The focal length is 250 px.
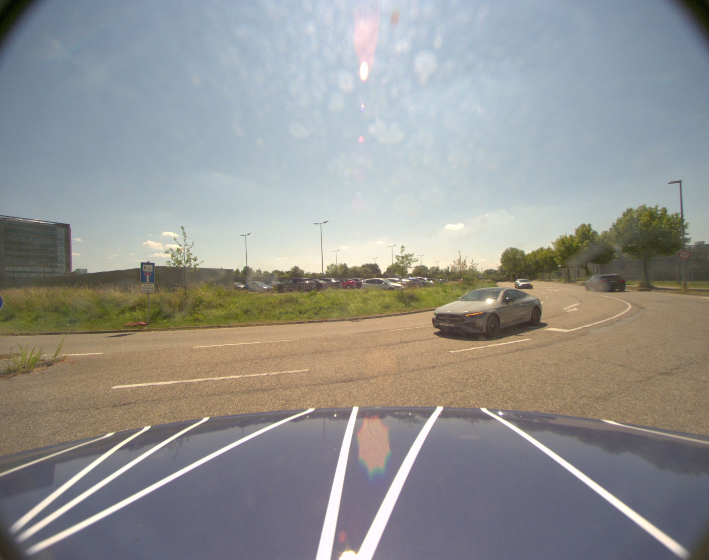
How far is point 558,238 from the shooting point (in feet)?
155

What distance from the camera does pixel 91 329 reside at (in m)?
11.3

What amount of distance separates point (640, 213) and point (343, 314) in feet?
98.6

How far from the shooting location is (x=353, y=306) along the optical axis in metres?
15.0

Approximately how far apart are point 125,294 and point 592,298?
33813 mm

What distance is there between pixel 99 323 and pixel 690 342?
851 inches

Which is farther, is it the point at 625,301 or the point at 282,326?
the point at 625,301

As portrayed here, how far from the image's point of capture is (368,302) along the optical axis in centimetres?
1586

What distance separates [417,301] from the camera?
56.3 ft

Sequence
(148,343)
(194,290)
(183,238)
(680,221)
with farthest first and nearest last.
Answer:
(680,221) > (194,290) > (183,238) > (148,343)

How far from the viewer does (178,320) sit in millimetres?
12257

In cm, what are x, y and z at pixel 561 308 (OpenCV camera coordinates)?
(1199, 149, 1450)

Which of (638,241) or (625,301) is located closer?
(625,301)

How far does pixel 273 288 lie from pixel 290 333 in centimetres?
2040

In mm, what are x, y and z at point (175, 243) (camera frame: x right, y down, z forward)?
(-9775, -2126, 13477)

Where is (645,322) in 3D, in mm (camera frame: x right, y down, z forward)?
(10831, 1499, 9313)

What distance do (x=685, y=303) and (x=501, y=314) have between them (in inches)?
612

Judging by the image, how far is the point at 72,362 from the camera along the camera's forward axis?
6.49 meters

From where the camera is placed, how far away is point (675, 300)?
1548 cm

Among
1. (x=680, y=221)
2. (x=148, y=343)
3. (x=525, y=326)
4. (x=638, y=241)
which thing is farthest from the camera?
(x=638, y=241)

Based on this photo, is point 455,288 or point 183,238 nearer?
point 183,238

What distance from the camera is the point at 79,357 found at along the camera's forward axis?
23.4ft

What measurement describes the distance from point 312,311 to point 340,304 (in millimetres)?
1875
